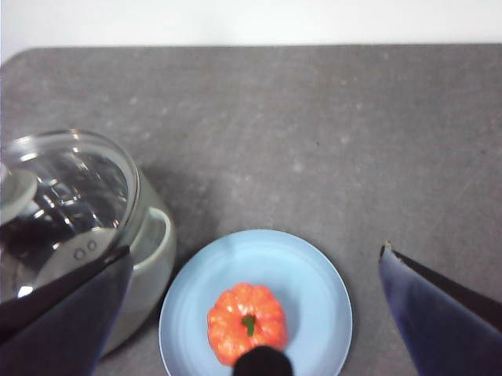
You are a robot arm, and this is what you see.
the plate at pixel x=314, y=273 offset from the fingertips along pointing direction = 22.6 cm
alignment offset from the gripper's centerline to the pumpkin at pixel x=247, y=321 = left: 0.9 cm, down: 16.4 cm
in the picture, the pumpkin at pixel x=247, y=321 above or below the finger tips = below
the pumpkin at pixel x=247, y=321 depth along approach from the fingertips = 14.6 cm
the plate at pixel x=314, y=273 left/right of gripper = right
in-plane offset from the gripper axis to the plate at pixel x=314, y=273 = right: 6.6 cm, down: 16.7 cm
